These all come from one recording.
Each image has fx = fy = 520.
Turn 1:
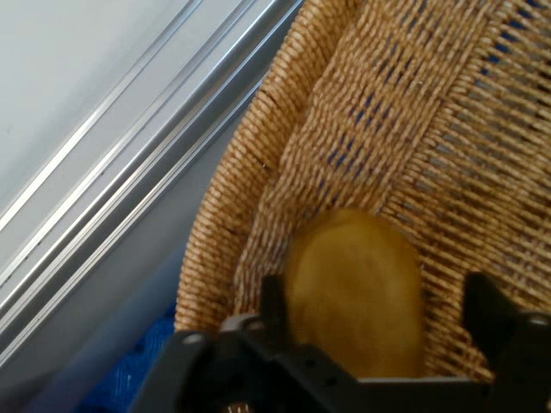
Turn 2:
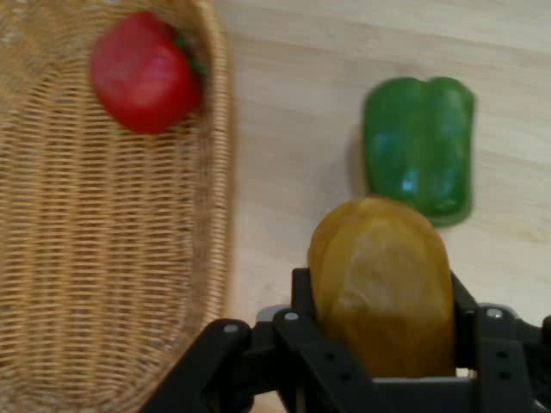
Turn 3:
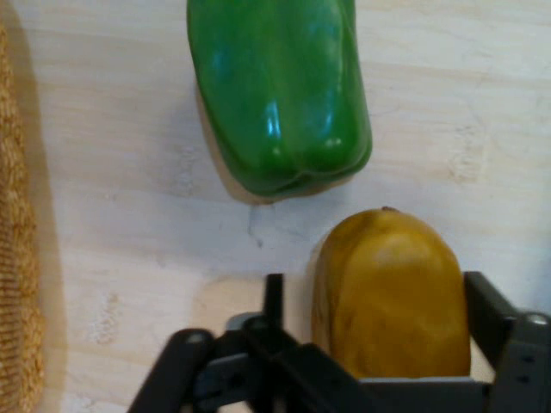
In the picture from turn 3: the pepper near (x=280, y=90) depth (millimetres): 172
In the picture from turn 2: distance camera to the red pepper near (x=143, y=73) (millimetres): 318
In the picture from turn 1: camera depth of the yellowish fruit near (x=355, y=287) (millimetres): 184
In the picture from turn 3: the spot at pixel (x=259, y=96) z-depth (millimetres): 173
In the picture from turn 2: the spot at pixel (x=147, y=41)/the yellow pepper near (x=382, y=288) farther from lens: spot at pixel (x=147, y=41)
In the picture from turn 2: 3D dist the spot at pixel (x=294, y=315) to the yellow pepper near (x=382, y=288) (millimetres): 28
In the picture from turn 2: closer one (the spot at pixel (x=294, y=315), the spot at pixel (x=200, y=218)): spot at pixel (x=294, y=315)
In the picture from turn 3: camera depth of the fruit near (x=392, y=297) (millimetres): 165
